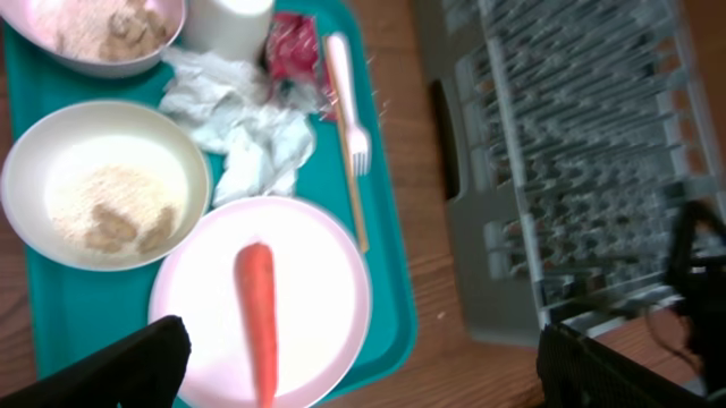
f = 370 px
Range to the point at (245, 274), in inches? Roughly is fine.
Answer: 12 in
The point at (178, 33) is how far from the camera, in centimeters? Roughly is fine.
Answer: 29 cm
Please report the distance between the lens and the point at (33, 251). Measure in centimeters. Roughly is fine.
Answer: 25 cm
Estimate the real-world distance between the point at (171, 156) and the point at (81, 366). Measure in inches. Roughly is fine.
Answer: 10 in
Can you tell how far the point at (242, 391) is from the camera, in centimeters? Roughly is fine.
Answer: 30 cm
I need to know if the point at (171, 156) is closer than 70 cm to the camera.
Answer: Yes
